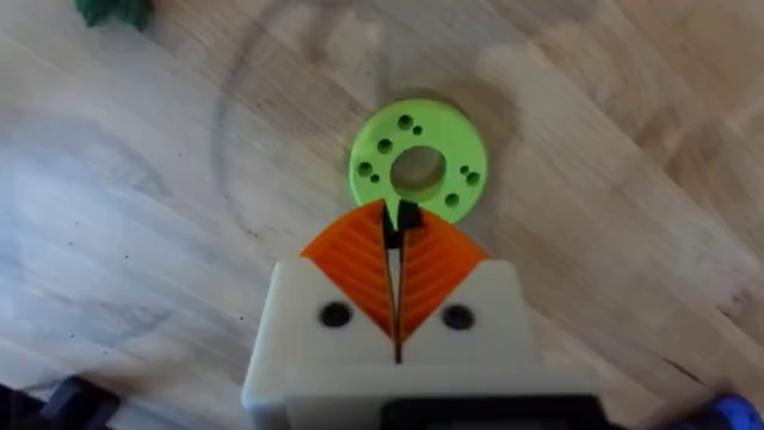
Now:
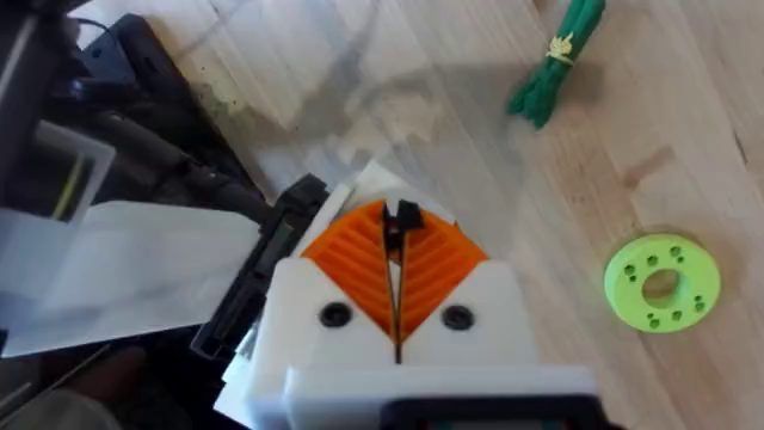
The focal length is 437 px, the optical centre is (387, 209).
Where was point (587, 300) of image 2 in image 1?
hidden
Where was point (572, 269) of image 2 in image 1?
[311, 196]
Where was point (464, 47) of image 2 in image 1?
out of view
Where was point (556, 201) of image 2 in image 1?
[240, 119]
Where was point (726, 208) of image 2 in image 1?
[452, 36]
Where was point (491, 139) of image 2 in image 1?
[103, 72]
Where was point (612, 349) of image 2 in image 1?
hidden
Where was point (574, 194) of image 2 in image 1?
[256, 99]
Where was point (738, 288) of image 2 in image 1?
[517, 132]
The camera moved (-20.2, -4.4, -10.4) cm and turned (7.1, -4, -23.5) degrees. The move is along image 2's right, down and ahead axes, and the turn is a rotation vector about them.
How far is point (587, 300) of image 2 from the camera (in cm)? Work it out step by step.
Same point in image 1: hidden, so can't triangulate
Depth ≈ 40.9 cm
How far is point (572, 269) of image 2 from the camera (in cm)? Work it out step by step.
Same point in image 1: (311, 196)
Lens distortion: small
With the camera's turn undone = (311, 196) rotated by (-7.1, 4, 23.5) degrees = (342, 226)
Parallax in x = 342 - 572 = -230 px
Pixels from centre = 342 - 387 = -45 px
Depth = (focal length × move right - pixels from centre × move ahead) / parallax = (437 × (-20.2) - (-45) × (-10.4)) / (-230) = (-8827.4 - 468) / (-230) = -9295.4 / (-230) = 40.4 cm
